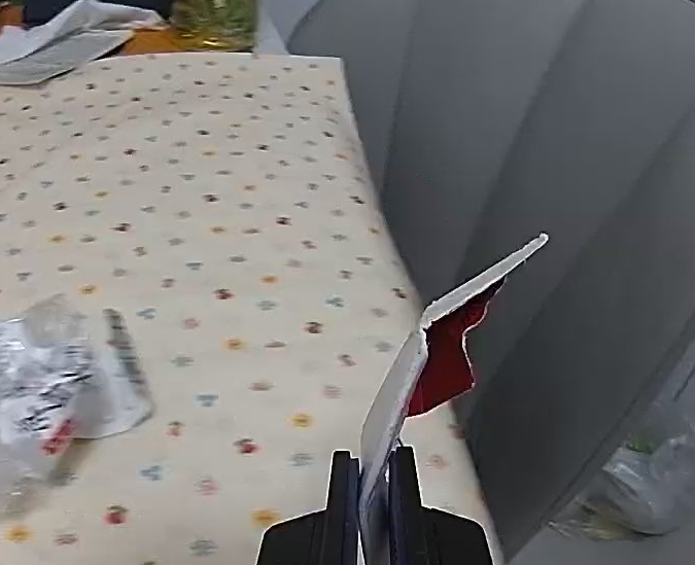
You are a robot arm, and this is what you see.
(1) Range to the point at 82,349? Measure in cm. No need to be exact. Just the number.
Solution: 20
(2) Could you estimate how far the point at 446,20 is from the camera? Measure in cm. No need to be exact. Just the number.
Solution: 57
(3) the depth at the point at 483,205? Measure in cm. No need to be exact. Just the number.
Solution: 59
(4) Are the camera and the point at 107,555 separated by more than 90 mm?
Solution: Yes.
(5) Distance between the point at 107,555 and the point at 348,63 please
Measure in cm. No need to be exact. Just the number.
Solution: 51
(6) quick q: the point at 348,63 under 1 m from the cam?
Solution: Yes.
